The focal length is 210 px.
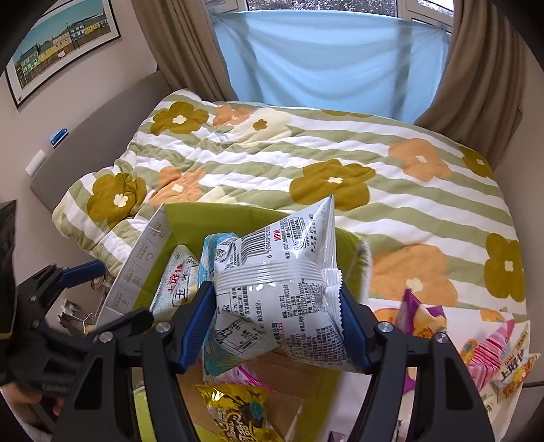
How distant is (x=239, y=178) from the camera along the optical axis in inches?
28.76

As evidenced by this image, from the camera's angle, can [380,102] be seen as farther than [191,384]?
Yes

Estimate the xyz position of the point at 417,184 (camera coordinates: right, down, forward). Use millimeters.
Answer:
(511, -136, 602)

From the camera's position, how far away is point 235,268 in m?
0.108

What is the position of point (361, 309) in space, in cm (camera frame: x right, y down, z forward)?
(4.2, 4.1, 8.5)

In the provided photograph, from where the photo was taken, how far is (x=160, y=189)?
74.1 centimetres

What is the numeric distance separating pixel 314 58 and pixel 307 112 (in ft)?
1.458

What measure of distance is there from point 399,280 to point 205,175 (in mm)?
750

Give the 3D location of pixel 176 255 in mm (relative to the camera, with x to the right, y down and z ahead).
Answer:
(-128, 45, 257)

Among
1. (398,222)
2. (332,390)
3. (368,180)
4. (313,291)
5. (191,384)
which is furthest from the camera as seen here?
(368,180)

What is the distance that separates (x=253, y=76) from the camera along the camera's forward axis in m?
1.154

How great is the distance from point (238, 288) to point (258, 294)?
11 mm

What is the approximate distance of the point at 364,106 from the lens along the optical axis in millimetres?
1075

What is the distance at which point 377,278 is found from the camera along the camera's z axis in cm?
45.7

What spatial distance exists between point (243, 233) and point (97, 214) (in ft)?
2.449

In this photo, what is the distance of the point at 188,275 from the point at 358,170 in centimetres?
64.4

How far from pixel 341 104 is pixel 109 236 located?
4.646 ft

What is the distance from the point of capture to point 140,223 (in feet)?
2.217

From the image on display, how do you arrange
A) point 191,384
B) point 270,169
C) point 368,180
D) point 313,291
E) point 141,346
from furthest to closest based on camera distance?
point 270,169
point 368,180
point 191,384
point 313,291
point 141,346

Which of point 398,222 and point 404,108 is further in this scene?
point 404,108

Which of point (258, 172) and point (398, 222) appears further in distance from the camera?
point (258, 172)

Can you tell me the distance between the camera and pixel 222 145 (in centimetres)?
88.3

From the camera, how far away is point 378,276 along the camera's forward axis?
1.509ft
